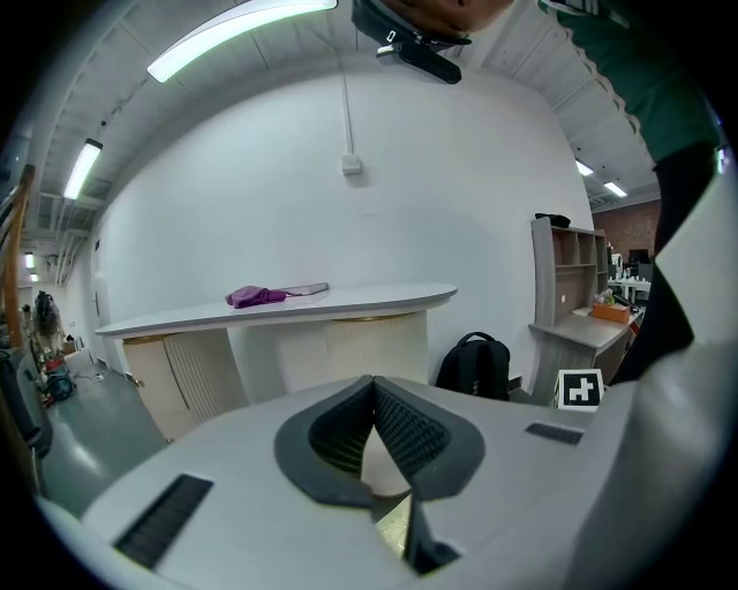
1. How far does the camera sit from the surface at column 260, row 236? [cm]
around 73.0 centimetres
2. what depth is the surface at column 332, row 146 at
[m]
around 0.694 metres
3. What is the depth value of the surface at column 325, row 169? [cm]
around 70.6 centimetres
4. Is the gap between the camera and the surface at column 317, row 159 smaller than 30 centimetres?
no
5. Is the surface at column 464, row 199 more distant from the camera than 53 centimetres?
yes
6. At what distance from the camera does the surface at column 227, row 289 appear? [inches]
around 29.5 inches
